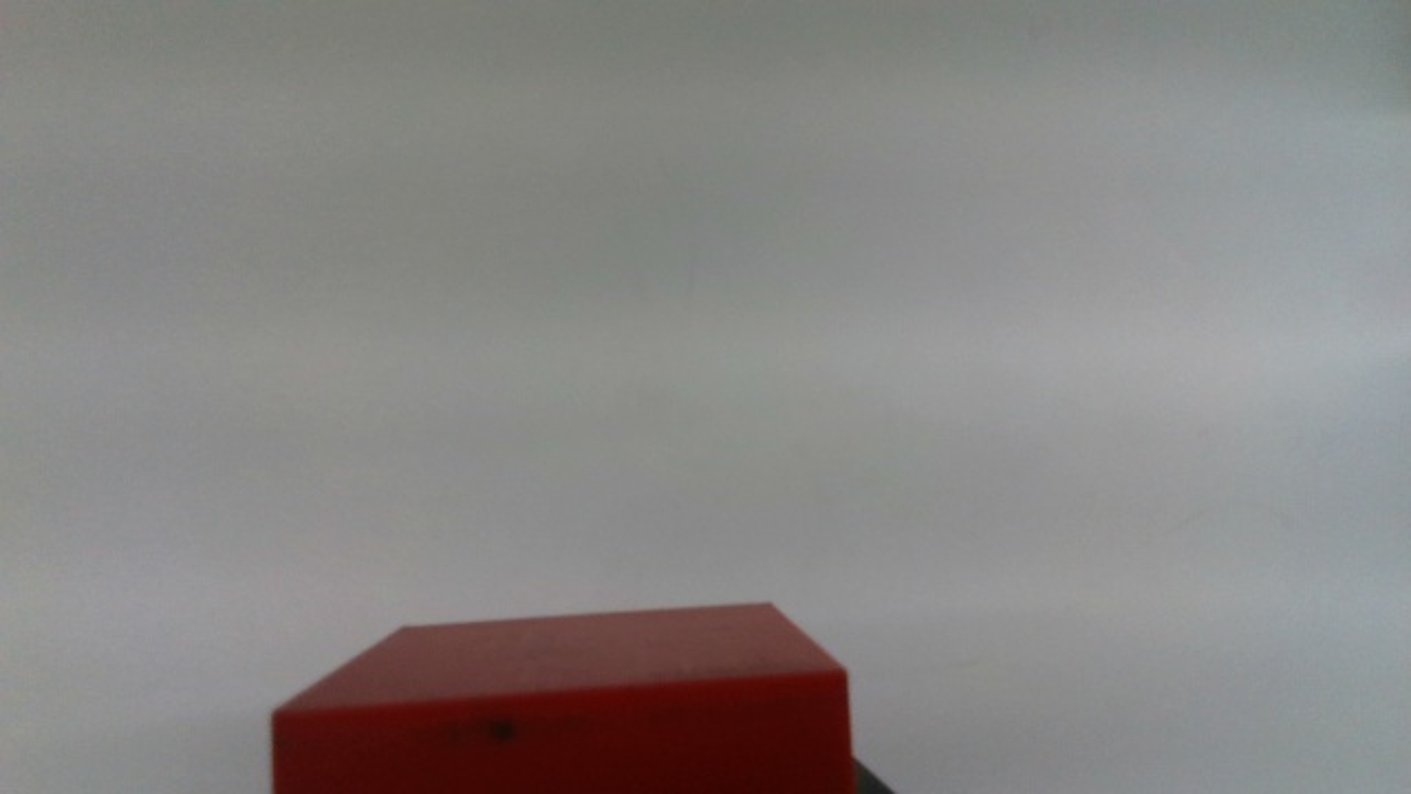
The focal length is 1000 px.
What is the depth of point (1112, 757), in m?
0.191
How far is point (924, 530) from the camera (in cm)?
19.3
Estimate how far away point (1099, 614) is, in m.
0.192
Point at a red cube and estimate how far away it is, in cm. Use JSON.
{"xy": [684, 702], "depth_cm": 11.9}
